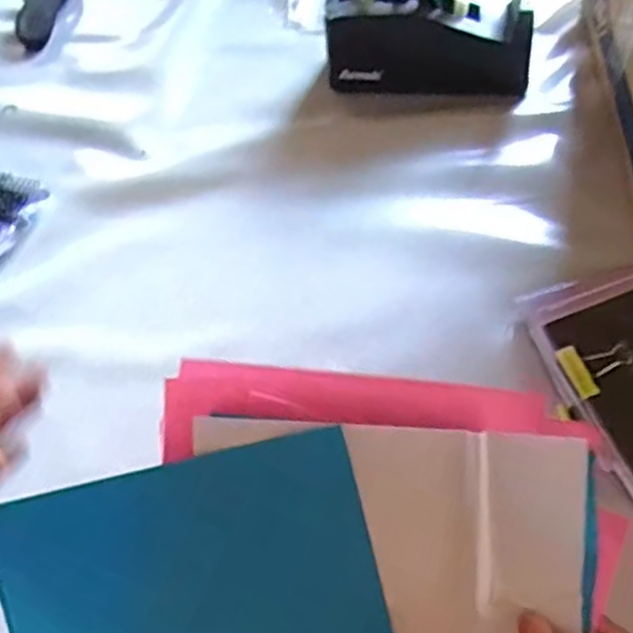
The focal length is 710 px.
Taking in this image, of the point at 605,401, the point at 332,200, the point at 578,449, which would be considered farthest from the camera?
the point at 332,200

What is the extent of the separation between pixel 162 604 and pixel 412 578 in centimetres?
14.0

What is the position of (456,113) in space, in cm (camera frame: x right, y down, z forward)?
(14.0, -20.3, 70.0)

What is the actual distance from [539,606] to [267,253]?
36.6 cm

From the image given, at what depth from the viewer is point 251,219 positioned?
63.9 cm

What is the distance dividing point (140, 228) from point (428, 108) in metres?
0.310

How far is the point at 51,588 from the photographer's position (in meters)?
0.399

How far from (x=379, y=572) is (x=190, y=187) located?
413 mm

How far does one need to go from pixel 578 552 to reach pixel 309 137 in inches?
18.14

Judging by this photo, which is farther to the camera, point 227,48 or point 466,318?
point 227,48

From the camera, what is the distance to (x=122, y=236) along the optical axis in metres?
0.642

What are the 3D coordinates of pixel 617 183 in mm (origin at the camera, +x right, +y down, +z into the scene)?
(275, -122, 640)

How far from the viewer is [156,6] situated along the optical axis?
2.734 feet

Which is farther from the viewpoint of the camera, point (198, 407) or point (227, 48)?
point (227, 48)

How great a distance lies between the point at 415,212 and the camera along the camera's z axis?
62.9 cm

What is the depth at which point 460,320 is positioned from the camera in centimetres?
57.4

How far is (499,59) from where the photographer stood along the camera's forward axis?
0.677 m

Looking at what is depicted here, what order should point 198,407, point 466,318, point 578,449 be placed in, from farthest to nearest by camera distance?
point 466,318 → point 198,407 → point 578,449

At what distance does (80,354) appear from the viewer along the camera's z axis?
58.6cm

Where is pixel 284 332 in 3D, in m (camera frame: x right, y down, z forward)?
(-0.027, 0.013, 0.598)

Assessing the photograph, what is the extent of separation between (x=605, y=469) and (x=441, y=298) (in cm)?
18.5

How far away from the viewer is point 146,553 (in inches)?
15.68

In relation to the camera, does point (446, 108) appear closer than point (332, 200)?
No
